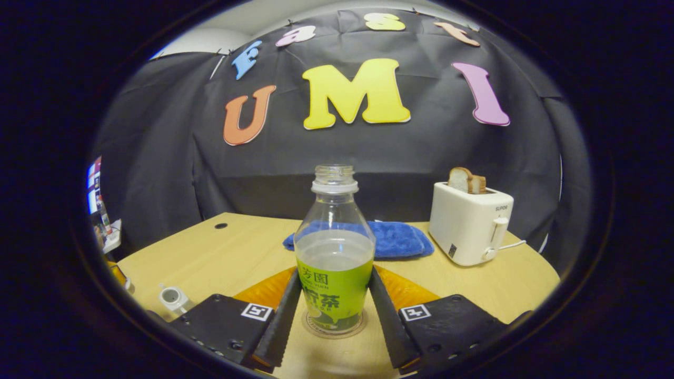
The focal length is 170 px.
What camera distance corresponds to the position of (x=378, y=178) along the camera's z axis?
1.581ft

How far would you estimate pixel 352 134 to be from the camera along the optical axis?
0.487 meters

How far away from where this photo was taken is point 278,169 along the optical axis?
1.927ft

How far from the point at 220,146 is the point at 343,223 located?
0.907 metres

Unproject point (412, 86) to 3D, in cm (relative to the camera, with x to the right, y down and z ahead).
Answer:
(23.5, -38.7, 39.5)

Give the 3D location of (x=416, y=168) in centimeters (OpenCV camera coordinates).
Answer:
(22.2, -8.1, 44.3)

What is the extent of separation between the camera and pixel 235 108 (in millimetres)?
637

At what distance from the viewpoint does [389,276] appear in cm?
10.8

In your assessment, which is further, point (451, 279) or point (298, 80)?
point (298, 80)

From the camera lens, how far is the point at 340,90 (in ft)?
1.550

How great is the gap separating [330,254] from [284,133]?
0.583 meters

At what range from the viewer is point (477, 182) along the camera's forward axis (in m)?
0.272

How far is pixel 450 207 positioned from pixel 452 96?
0.402 m

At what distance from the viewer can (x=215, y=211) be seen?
0.775m

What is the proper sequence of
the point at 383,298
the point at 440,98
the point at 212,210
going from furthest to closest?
the point at 212,210 → the point at 440,98 → the point at 383,298

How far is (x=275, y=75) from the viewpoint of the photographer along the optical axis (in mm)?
547

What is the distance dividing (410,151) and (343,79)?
370 millimetres

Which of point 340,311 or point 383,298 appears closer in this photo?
point 383,298

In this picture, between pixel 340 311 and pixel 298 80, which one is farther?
pixel 298 80

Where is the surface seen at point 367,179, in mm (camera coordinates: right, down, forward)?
(86, -49, 492)

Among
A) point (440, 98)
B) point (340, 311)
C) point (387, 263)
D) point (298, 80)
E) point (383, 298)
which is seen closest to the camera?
point (383, 298)

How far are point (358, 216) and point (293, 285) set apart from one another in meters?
0.072

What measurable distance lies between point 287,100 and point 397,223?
24.80 inches
